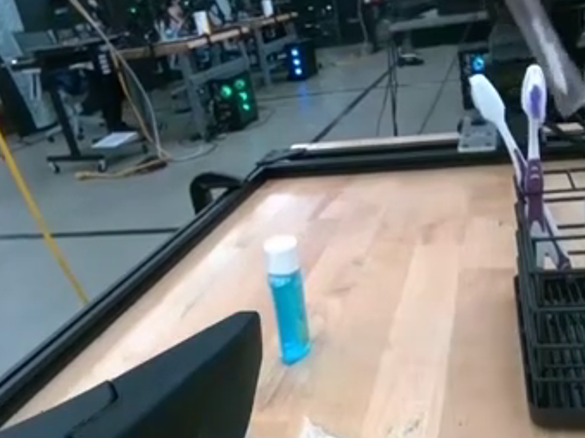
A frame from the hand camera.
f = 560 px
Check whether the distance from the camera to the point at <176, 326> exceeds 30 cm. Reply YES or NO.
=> YES.
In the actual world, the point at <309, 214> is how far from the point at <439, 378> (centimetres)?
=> Approximately 34.3 cm.
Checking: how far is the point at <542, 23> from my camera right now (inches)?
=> Approximately 14.1 in.
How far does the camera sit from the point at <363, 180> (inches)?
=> Approximately 29.7 in.
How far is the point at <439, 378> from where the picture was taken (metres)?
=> Approximately 0.360 m.
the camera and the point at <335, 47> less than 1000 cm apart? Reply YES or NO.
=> YES.
